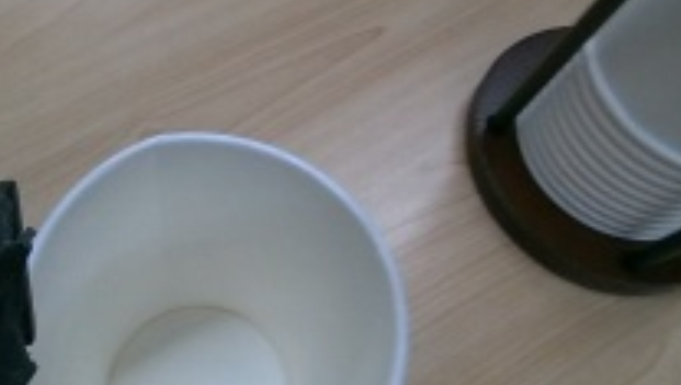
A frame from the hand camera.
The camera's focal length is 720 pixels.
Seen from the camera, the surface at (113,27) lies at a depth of 26 cm.
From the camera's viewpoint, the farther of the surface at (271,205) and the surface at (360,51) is the surface at (360,51).
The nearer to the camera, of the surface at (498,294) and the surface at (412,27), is the surface at (498,294).
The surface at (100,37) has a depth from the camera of 26 cm.
